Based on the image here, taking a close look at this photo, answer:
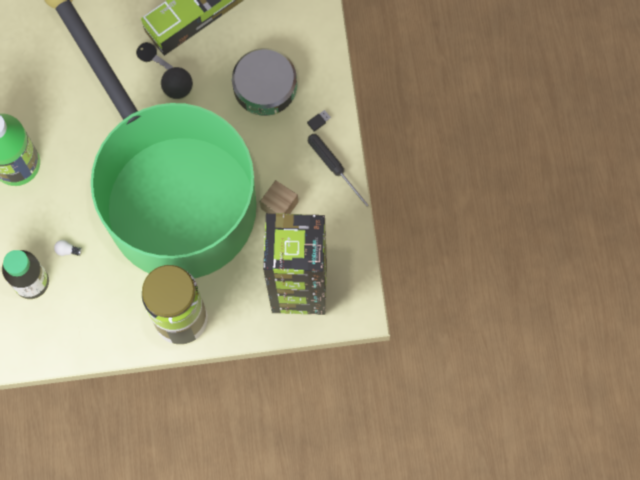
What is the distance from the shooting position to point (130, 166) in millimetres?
1972

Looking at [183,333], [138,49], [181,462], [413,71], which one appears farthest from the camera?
[413,71]

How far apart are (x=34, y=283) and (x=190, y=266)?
195 mm

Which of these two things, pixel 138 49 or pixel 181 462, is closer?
pixel 138 49

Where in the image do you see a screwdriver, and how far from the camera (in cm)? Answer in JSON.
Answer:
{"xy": [330, 160], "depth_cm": 195.7}

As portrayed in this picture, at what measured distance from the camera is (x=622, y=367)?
8.476ft

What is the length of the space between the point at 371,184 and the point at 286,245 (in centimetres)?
97.6

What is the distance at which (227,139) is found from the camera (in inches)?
75.64

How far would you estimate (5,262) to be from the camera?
6.038ft

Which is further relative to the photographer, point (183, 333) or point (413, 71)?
point (413, 71)

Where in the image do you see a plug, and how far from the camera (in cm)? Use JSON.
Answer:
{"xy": [318, 120], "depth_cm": 198.1}

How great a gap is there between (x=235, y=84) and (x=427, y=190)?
778 millimetres

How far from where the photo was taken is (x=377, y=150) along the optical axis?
2699mm

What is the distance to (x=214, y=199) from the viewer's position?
1.957 m

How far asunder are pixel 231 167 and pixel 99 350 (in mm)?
291

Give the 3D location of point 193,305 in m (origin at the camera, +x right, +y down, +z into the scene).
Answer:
(-0.149, 0.077, 1.784)

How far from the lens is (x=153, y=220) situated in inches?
76.80

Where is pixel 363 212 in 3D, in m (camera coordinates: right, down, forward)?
(0.056, -0.036, 1.954)

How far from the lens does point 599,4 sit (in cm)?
277.2
